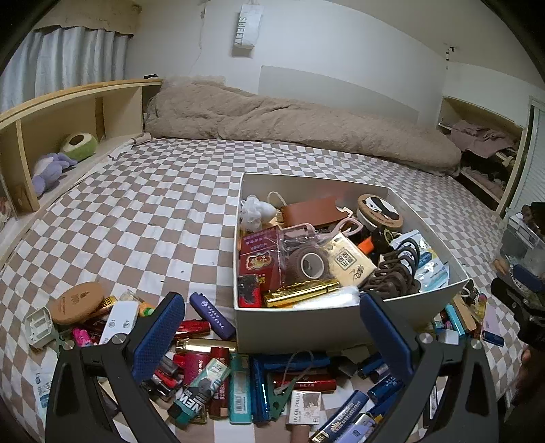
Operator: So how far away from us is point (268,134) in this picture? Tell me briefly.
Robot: From the viewpoint of this photo, point (268,134) is 0.90 m away.
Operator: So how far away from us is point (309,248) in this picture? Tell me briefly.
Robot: From the viewpoint of this photo, point (309,248) is 0.24 m away.
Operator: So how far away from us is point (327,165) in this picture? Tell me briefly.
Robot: From the viewpoint of this photo, point (327,165) is 0.76 m away.
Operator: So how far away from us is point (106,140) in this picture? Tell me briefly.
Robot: From the viewpoint of this photo, point (106,140) is 0.72 m away.
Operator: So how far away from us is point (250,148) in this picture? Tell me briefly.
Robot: From the viewpoint of this photo, point (250,148) is 0.82 m away.
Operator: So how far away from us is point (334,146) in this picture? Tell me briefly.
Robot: From the viewpoint of this photo, point (334,146) is 0.92 m away.
